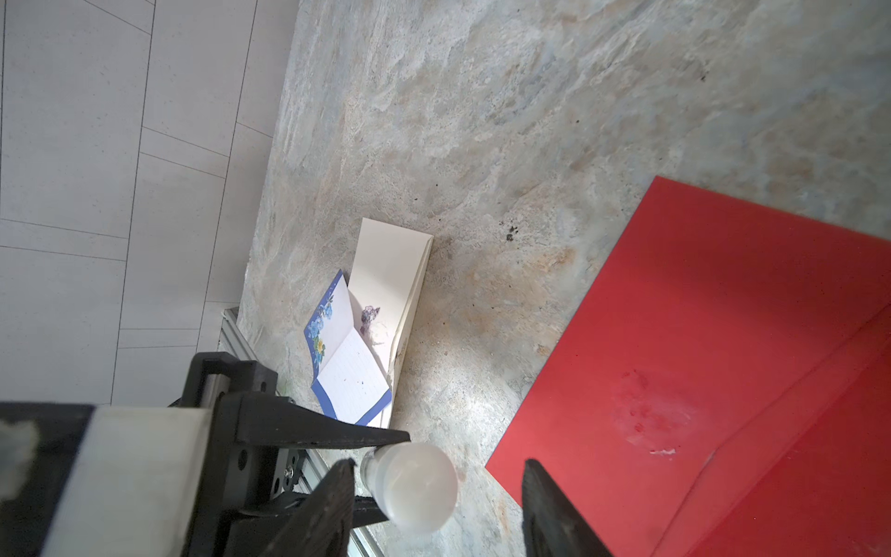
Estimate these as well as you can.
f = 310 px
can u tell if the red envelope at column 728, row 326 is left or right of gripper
The red envelope at column 728, row 326? right.
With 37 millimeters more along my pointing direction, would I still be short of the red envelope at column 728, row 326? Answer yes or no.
yes
